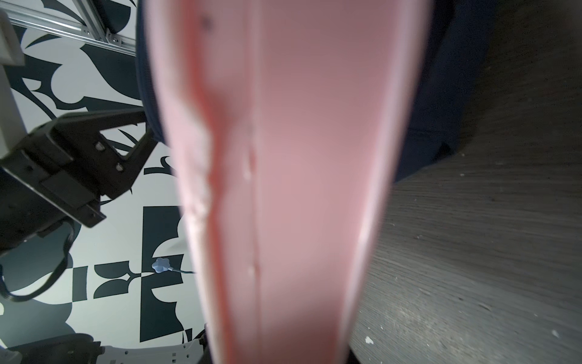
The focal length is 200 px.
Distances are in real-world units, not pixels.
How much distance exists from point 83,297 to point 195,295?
0.303 meters

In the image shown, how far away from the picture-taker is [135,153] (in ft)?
0.603

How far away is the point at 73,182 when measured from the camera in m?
0.146

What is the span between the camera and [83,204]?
15.3 centimetres

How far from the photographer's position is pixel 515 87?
13.4 centimetres

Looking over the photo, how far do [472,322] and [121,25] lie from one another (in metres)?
0.890

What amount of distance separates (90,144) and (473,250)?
30.1cm

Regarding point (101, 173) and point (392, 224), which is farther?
point (392, 224)

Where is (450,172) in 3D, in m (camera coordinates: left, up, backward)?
(-0.136, 0.008, -0.166)

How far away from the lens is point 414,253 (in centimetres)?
19.0

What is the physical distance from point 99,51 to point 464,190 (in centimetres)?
92.5

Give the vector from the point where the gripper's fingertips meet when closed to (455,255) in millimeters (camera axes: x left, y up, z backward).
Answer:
(-136, -3, -67)

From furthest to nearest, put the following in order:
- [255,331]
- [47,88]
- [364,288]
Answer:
[47,88] → [364,288] → [255,331]

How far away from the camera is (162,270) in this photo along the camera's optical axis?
649 millimetres

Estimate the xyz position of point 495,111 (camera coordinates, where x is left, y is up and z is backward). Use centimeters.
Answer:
(-14.8, 4.6, -14.2)

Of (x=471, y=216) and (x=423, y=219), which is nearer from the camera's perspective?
(x=471, y=216)

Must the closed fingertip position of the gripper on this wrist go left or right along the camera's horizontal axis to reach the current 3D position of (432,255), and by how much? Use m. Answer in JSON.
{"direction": "right", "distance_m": 0.129}

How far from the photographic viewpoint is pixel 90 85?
61.4 centimetres

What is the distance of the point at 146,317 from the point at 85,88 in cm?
68.5

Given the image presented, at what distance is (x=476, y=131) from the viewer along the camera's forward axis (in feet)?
0.498

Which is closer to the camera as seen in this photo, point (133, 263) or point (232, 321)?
point (232, 321)

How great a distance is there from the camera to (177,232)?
2.297 feet

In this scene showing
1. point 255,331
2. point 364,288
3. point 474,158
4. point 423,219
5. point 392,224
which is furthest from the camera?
point 364,288

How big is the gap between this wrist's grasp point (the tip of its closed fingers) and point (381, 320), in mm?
186

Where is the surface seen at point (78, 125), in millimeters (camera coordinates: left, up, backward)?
(151, 39, -149)

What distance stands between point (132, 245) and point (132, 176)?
1.964ft

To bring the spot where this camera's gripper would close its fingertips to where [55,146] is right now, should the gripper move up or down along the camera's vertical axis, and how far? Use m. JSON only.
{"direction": "up", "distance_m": 0.073}
